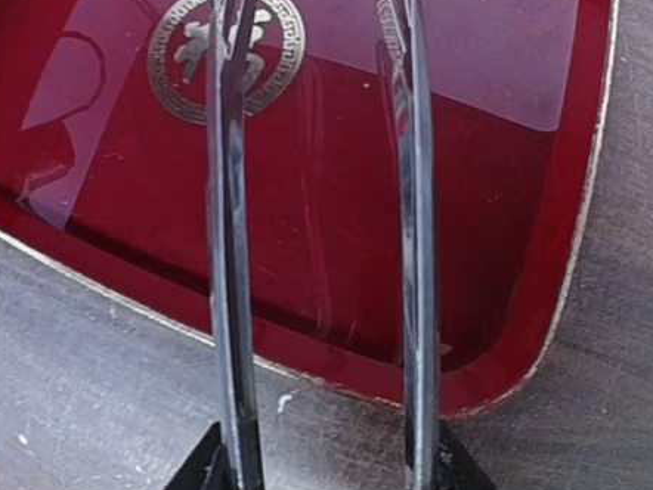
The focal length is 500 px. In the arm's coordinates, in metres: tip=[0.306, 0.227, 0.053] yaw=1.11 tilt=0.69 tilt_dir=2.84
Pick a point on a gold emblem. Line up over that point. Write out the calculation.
Gold emblem: at (180, 45)
Going straight down, the gripper lands at: (347, 404)
Error right in the image ≈ -0.054 m
Error up in the image ≈ 0.116 m
Image right, in the arm's axes = (cos(yaw), sin(yaw)) = (cos(1.11), sin(1.11)) = (0.445, 0.896)
Image up, in the arm's axes = (-sin(yaw), cos(yaw)) = (-0.896, 0.445)
Move = error right × image right + error up × image up = -0.054 × (0.445, 0.896) + 0.116 × (-0.896, 0.445) = (-0.128, 0.003) m
Target = tip + move = (0.306, 0.227) + (-0.128, 0.003) = (0.178, 0.230) m
Distance to move = √((-0.128)² + 0.003²) = 0.128 m
Already lined up (within 0.02 m)? 0.128 ≥ 0.02, so no
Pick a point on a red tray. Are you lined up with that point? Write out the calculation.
Red tray: at (58, 130)
Going straight down, the gripper lands at: (347, 404)
Error right in the image ≈ -0.102 m
Error up in the image ≈ 0.088 m
Image right, in the arm's axes = (cos(yaw), sin(yaw)) = (cos(1.11), sin(1.11)) = (0.445, 0.896)
Image up, in the arm's axes = (-sin(yaw), cos(yaw)) = (-0.896, 0.445)
Move = error right × image right + error up × image up = -0.102 × (0.445, 0.896) + 0.088 × (-0.896, 0.445) = (-0.124, -0.052) m
Target = tip + move = (0.306, 0.227) + (-0.124, -0.052) = (0.182, 0.175) m
Distance to move = √((-0.124)² + (-0.052)²) = 0.134 m
Lined up (within 0.02 m)? 0.134 ≥ 0.02, so no
